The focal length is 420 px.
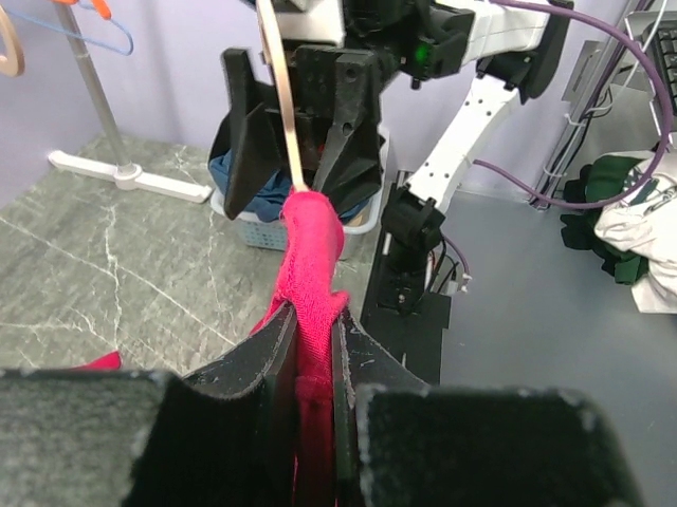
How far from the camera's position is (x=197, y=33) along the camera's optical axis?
81.3cm

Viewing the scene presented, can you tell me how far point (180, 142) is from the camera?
0.999m

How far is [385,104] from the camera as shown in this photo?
0.829m

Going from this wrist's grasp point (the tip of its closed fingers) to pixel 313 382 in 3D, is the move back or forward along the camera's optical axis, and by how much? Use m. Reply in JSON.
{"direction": "back", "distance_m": 0.039}

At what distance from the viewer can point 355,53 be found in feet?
0.865

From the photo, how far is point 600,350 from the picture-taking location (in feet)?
2.009

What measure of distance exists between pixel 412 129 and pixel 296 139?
58.6cm

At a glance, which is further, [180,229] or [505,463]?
[180,229]

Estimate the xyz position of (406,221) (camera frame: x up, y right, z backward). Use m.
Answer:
(0.050, 0.100, -0.595)

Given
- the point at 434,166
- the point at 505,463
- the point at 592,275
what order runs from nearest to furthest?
the point at 505,463 < the point at 434,166 < the point at 592,275

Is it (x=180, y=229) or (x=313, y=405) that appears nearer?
(x=313, y=405)

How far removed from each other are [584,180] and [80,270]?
3.187 ft

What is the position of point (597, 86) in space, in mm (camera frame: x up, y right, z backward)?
(286, 436, -687)

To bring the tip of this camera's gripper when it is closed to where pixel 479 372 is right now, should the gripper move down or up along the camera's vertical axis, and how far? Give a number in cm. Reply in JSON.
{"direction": "down", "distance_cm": 14.5}

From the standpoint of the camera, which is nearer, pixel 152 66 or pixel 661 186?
pixel 661 186

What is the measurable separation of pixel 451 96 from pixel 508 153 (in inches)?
6.63

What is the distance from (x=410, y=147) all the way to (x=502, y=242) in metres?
0.280

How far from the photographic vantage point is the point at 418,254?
2.147 ft

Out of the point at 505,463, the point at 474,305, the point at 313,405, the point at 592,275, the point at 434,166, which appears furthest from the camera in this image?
the point at 592,275

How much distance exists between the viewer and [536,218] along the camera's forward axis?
0.830 m

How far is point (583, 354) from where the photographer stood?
0.606 metres

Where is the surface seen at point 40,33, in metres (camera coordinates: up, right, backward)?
(0.433, -0.575, -0.795)

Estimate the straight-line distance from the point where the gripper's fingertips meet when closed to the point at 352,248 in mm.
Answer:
559

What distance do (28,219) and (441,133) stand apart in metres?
0.810

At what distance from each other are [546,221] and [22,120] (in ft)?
3.439

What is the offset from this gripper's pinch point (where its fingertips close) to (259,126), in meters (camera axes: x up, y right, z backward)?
(0.116, -0.053, -0.164)

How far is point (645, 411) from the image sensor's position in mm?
547
